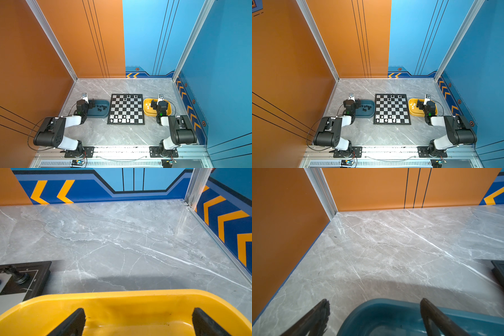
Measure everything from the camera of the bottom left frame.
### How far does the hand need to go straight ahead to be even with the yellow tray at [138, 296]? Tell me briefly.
0.022 m ahead.

